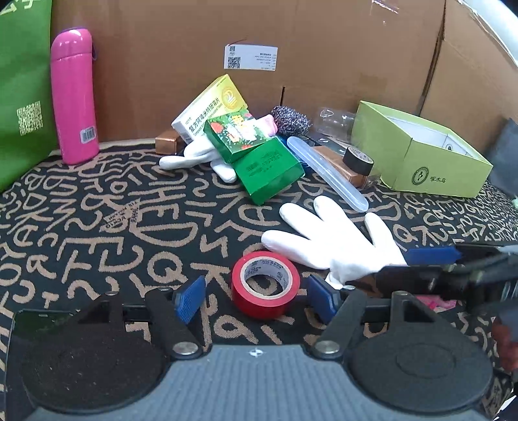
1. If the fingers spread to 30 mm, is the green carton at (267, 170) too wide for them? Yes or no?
Yes
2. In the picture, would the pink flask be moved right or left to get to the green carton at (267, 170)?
Right
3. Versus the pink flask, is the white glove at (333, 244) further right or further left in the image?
Right
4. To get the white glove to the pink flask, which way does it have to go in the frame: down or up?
Up
